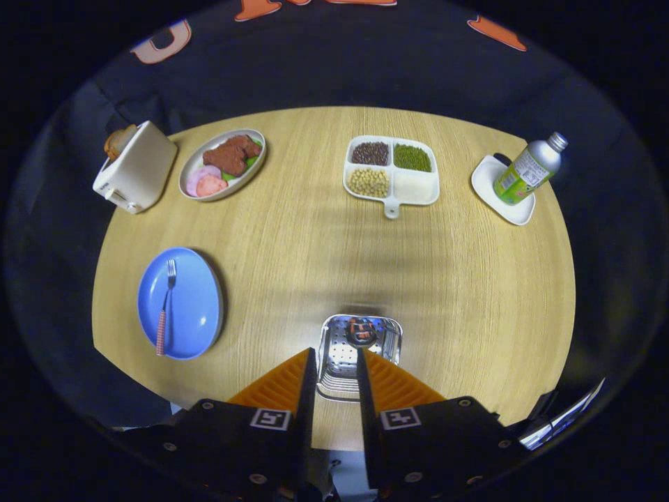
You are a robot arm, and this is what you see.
The actual distance between the point at (x=162, y=263) and the point at (x=186, y=304) is close to 10.2 cm.
Of the point at (x=186, y=304) and the point at (x=413, y=133), the camera is closer to the point at (x=186, y=304).
Measured from the camera, the point at (x=371, y=312) is 28.7 cm away.
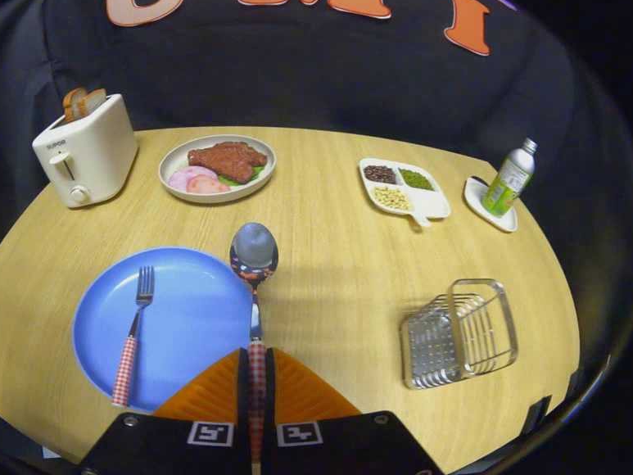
The actual distance between the blue plate @ (x=186, y=331) and the fork @ (x=129, y=346) is close to 6.3 cm.
Of the fork @ (x=129, y=346) and the point at (x=55, y=142), the camera is closer to the fork @ (x=129, y=346).
Measured from the camera, the blue plate @ (x=186, y=331) is 23.4 cm away.
